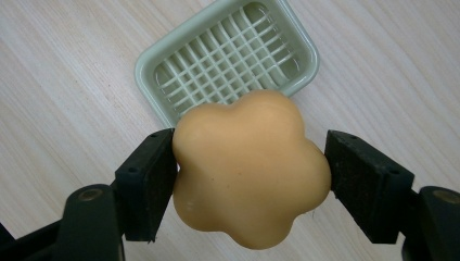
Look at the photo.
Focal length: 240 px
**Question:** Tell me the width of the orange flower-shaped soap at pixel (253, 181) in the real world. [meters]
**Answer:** Roughly 0.054 m.

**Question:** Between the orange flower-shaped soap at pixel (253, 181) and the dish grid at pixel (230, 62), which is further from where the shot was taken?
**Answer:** The dish grid.

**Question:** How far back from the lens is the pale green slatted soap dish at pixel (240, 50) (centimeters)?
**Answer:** Roughly 18.4 cm.

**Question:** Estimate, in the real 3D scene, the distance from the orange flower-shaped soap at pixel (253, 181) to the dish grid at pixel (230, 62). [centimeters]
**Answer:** Roughly 12.9 cm.

